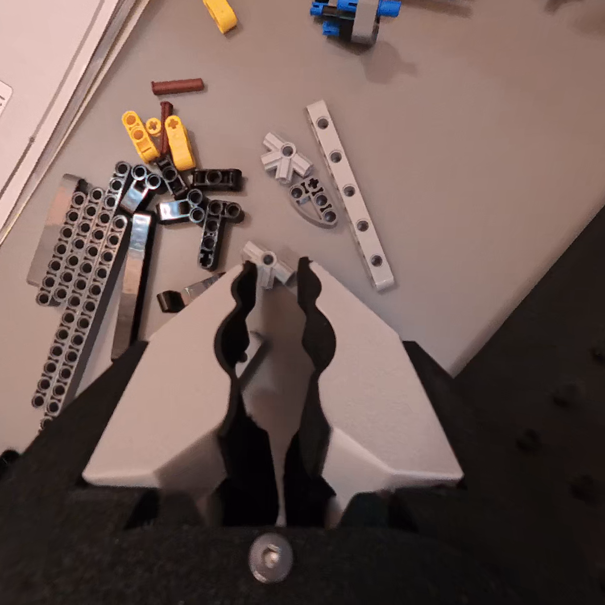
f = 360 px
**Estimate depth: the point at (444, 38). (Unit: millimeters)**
approx. 167 mm

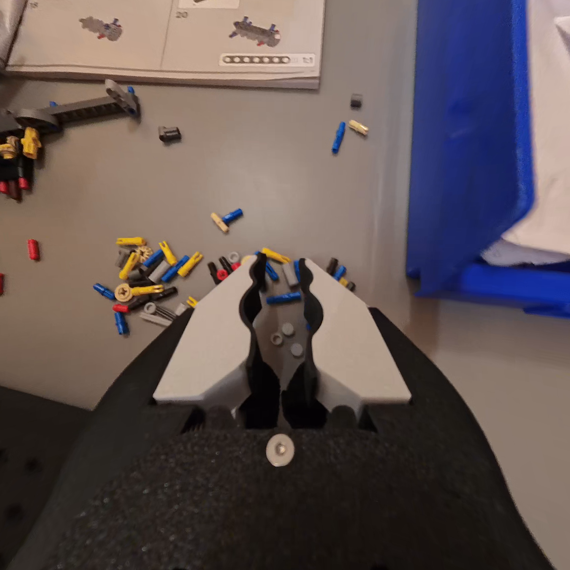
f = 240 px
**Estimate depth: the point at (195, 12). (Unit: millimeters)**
approx. 207 mm

